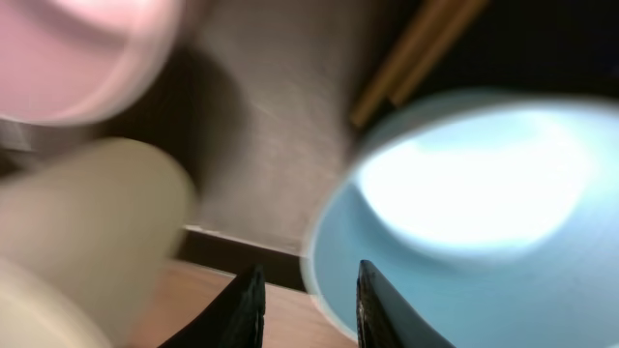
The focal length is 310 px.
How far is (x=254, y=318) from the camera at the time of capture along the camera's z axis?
8.7cm

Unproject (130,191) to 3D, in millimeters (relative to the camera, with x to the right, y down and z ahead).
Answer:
(-70, 8, 123)

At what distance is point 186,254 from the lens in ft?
0.584

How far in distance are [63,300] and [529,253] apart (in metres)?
0.177

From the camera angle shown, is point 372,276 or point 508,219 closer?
point 372,276

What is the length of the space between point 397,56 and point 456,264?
0.107 metres

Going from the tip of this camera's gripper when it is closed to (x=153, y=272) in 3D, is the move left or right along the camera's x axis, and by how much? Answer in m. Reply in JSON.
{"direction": "left", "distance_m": 0.059}

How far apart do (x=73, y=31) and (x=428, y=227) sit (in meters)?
0.177

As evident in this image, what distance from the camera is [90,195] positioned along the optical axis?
0.110 m

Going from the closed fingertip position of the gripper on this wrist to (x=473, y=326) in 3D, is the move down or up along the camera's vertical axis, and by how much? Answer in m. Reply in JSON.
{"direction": "down", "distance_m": 0.036}

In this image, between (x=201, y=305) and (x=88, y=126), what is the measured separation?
14.0 centimetres

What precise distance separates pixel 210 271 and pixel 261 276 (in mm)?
92

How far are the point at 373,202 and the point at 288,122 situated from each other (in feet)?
0.180

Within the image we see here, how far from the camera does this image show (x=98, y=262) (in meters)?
0.096

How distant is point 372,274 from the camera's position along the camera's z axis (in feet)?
0.290

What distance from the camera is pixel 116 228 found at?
10.8 cm

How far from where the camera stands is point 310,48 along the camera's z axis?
4.72 inches

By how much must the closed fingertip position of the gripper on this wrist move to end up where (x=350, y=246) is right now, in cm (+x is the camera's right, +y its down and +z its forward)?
(2.0, -0.2, 4.4)

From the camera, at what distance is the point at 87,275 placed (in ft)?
0.298

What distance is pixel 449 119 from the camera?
0.400 feet

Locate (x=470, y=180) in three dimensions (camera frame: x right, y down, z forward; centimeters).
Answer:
(7.1, 0.3, 13.5)

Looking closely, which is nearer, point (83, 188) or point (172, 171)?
point (83, 188)

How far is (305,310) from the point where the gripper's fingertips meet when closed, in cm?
11.9

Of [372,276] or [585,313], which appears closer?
[372,276]

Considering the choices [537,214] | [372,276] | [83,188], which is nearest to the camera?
[372,276]

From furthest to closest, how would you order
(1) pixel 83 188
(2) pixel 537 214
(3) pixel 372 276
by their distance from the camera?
1. (2) pixel 537 214
2. (1) pixel 83 188
3. (3) pixel 372 276

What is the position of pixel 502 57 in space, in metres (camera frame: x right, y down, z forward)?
(0.070, -0.041, 0.111)
